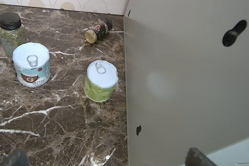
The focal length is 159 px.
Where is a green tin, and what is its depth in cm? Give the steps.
Location: (100, 82)
Endpoints: (85, 78), (116, 84)
Span in the image = √((116 − 85)² + (84 − 78)²) = 32 px
True span ≈ 7.0 cm
Depth = focal length × true span ÷ span in the image = 159 × 7.0 ÷ 32 = 34.8 cm
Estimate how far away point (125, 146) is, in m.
0.340
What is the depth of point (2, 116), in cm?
32.0
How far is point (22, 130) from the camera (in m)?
0.314
